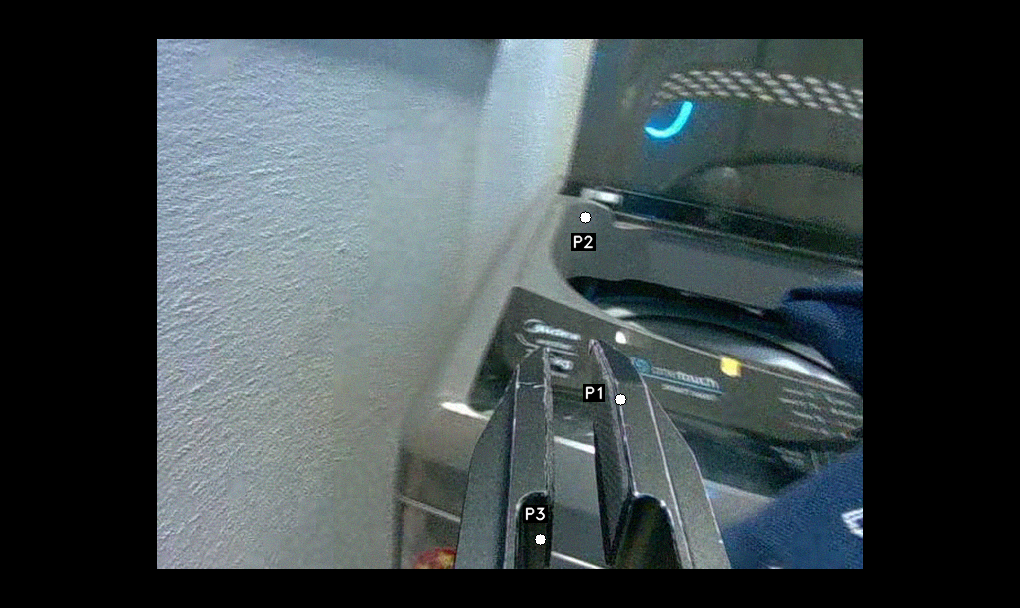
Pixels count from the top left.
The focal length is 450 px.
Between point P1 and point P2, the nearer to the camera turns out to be point P1.
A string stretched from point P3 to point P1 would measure 1.1 inches.
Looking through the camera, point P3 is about 2.8 inches away.
